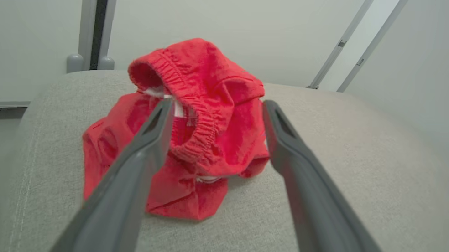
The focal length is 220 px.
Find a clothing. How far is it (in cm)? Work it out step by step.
Position in the image: (221, 82)
Edge pixels: (174, 44), (177, 217)
Size in the image = √((177 - 174)² + (217 - 44)²) = 173 px
True size ≈ 14.8 cm
Depth = focal length · true size / size in the image = 220 · 14.8 / 173 = 18.8 cm
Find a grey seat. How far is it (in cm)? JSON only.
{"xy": [385, 187], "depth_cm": 35.2}
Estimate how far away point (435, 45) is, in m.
0.77
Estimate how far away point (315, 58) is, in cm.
113.1
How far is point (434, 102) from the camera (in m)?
0.78
